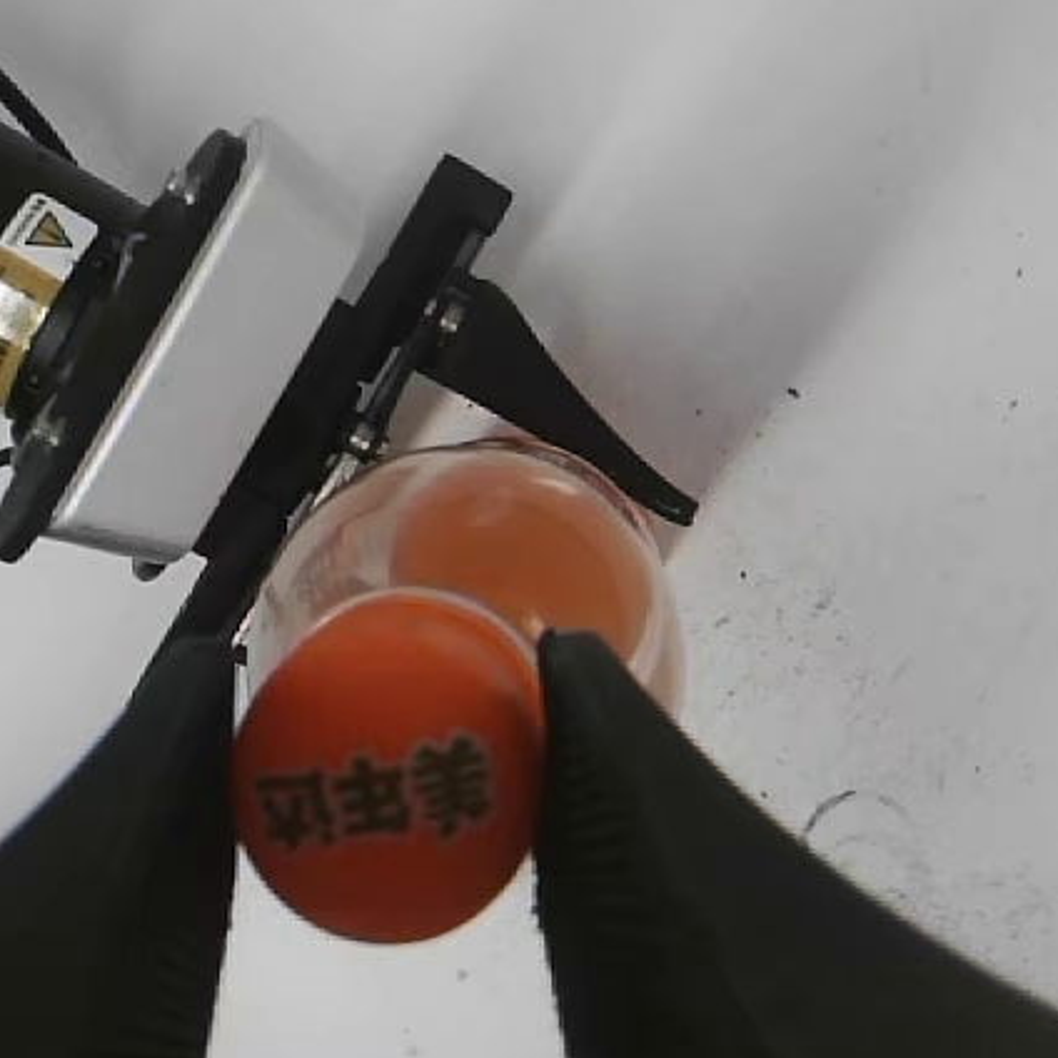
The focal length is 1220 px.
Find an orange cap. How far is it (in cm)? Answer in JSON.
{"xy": [388, 744], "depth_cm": 10.6}
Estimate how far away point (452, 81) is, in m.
0.344
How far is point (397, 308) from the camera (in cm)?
26.6
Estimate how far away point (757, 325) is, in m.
0.332
